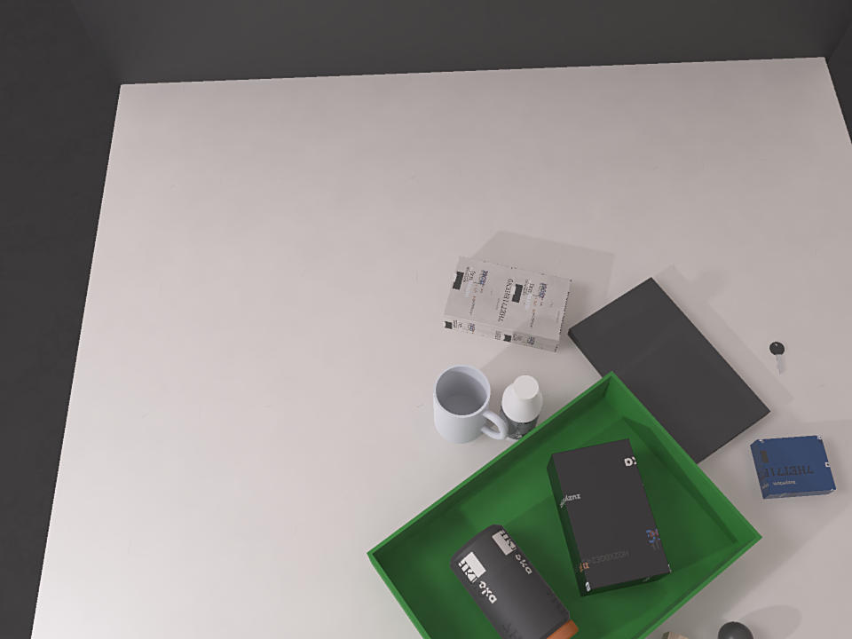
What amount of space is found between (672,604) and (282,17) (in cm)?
98.1

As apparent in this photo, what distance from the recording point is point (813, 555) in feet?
3.36

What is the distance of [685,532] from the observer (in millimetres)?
1036

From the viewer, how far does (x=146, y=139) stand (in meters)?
1.32

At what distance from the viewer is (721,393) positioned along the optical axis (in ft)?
3.59

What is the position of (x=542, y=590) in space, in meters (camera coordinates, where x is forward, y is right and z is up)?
(0.942, 0.133, -0.308)

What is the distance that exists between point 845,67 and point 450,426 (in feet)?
6.46

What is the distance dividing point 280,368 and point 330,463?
0.15 metres

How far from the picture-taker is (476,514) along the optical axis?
1050 mm

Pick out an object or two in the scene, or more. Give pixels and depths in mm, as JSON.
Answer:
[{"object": "mug", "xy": [464, 399], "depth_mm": 1116}]

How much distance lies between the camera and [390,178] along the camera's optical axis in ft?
4.19

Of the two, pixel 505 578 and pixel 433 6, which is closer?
pixel 505 578

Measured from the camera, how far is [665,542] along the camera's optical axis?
1.03 meters

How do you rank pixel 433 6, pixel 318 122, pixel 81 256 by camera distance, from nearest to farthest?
pixel 433 6 < pixel 318 122 < pixel 81 256

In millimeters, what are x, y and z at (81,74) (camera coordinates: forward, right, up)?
(2412, -1004, 712)

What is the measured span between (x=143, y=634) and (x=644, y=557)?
0.60 metres

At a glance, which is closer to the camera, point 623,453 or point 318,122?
point 623,453

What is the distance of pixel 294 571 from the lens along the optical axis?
1027mm
